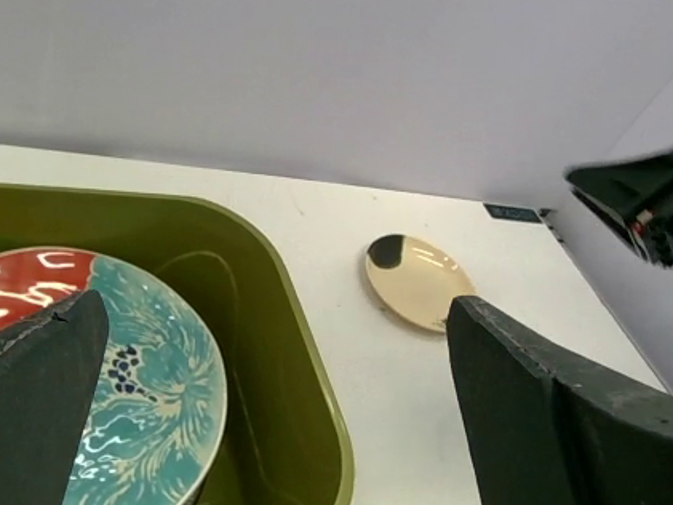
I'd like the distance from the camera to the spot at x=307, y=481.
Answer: 390 mm.
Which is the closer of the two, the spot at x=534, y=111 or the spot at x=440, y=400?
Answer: The spot at x=440, y=400.
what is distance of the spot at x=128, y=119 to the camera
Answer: 697 mm.
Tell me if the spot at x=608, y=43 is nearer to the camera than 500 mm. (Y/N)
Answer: N.
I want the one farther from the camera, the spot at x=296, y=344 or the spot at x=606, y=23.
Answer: The spot at x=606, y=23.
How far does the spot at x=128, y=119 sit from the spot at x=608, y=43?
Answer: 619 mm.
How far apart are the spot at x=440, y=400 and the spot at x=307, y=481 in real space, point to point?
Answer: 301 mm.
